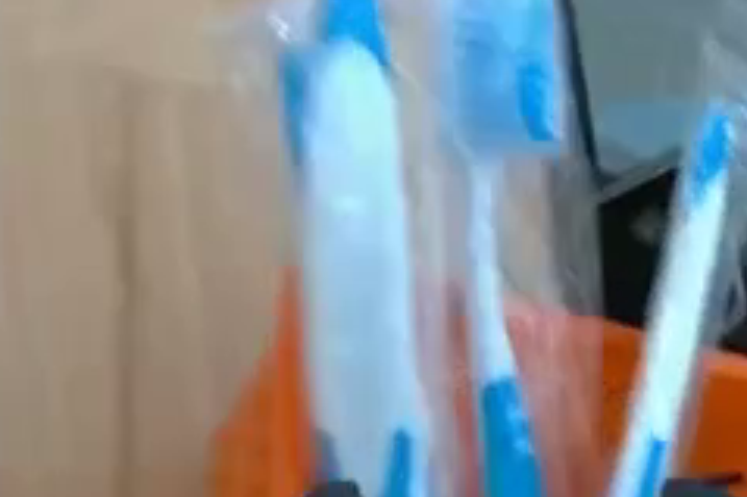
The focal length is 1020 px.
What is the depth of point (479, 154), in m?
0.14
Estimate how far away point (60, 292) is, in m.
0.18
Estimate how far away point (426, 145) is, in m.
0.14
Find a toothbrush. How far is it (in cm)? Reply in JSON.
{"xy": [373, 407], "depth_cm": 13.5}
